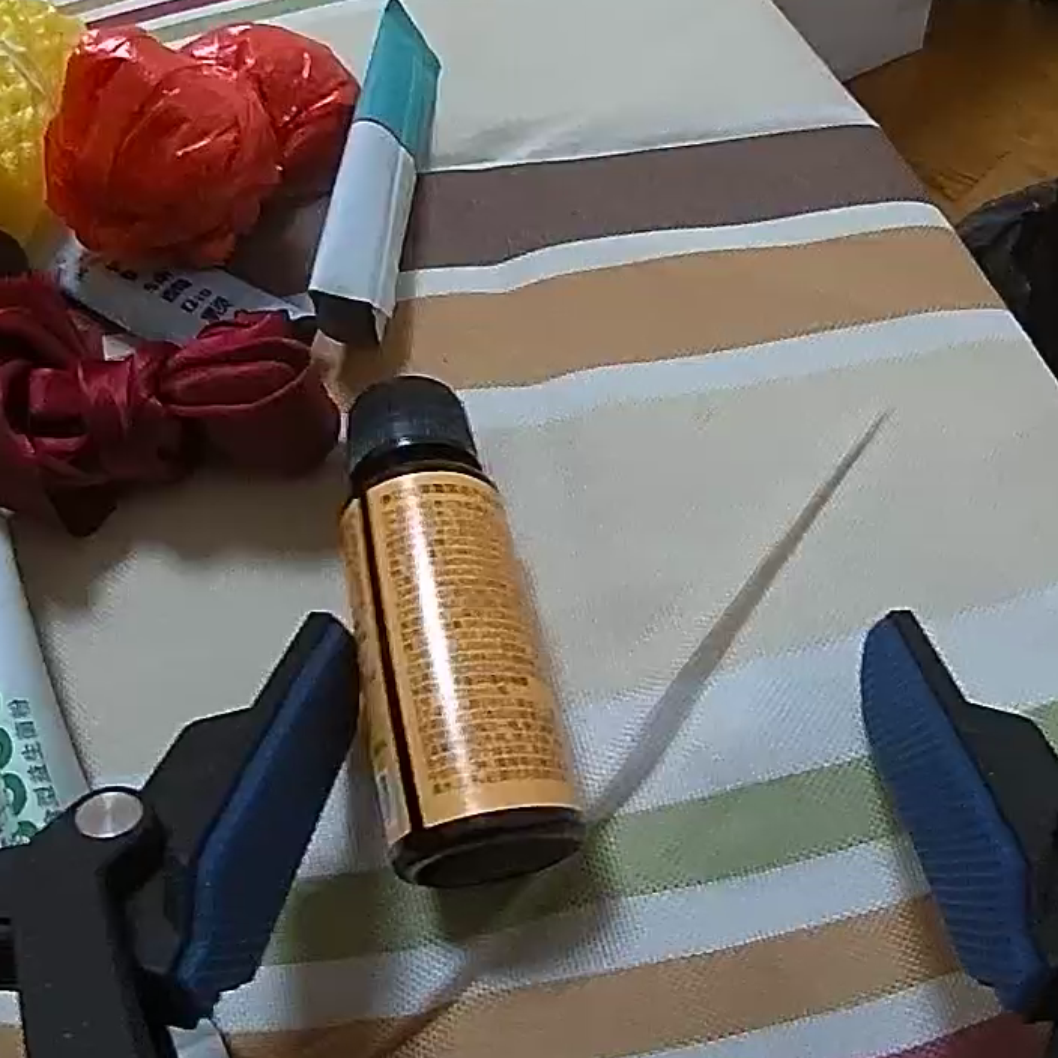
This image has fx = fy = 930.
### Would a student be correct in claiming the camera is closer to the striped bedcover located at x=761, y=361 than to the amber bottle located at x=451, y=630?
No.

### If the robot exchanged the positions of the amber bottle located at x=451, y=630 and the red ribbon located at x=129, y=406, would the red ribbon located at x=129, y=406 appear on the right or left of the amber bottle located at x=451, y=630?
Right.

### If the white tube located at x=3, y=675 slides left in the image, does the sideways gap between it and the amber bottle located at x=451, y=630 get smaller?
No.

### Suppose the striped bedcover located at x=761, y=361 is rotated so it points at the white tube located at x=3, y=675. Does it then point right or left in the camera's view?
Left.

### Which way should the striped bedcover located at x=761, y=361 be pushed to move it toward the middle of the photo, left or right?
Left.

